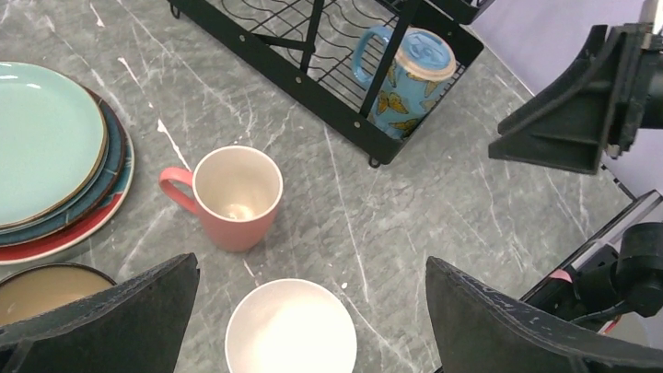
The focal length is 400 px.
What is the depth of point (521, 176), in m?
0.609
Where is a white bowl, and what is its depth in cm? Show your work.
Location: (290, 342)
Opposite edges: (225, 346), (355, 346)
Size in pixels = 355 - 225 = 130 px
True size ≈ 11.8 cm
Distance = focal length · true size / size in pixels = 400 · 11.8 / 130 = 36.3 cm
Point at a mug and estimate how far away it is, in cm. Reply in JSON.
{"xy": [236, 180], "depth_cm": 42.0}
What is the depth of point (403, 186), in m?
0.544
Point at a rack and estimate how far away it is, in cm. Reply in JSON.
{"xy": [284, 19], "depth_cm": 62.0}
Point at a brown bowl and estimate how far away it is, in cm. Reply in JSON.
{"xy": [52, 285], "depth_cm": 33.3}
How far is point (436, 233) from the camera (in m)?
0.522
